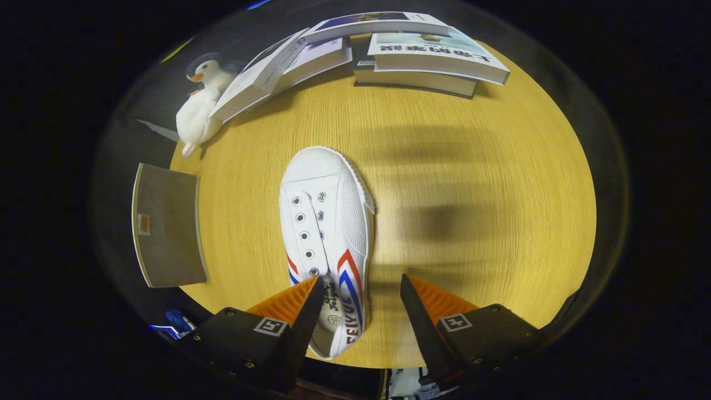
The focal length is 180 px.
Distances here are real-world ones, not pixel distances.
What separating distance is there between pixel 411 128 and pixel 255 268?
1.014ft

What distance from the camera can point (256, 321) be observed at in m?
0.064

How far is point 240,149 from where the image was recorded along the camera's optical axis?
260mm

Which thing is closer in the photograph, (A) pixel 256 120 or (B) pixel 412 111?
(B) pixel 412 111

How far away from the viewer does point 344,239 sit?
15.1 centimetres

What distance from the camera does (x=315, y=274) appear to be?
5.96 inches

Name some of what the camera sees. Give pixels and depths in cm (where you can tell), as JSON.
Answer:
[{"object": "round wooden table", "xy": [472, 178], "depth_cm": 17.2}, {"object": "plush duck", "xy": [200, 105]}, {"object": "grey panel", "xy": [166, 223]}]

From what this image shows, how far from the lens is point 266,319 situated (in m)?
0.069

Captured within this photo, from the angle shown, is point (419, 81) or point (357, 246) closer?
point (357, 246)

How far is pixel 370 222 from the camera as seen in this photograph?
0.556 ft

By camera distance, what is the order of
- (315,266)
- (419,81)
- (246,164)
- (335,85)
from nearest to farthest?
(315,266) → (419,81) → (335,85) → (246,164)

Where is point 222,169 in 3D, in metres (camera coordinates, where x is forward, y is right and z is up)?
(0.269, -0.268, 0.084)

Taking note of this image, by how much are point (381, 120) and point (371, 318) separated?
0.911ft

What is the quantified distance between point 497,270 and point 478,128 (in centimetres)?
19.8

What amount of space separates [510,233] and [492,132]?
0.474 feet

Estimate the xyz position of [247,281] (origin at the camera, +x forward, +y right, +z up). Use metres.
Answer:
(0.232, -0.187, -0.139)

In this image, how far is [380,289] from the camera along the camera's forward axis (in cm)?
18.4

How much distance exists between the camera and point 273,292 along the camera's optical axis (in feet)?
0.719
